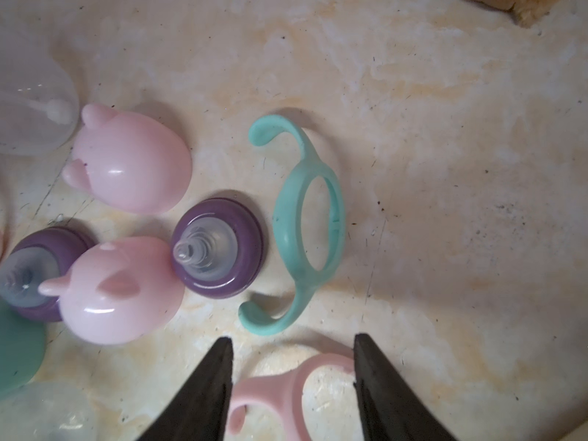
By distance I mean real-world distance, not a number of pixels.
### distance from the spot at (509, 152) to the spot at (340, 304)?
About 15.5 centimetres.

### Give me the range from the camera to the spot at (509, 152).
About 17.5 centimetres.

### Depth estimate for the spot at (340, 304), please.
About 17.9 centimetres.

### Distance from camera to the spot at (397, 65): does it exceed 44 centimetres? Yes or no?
No.

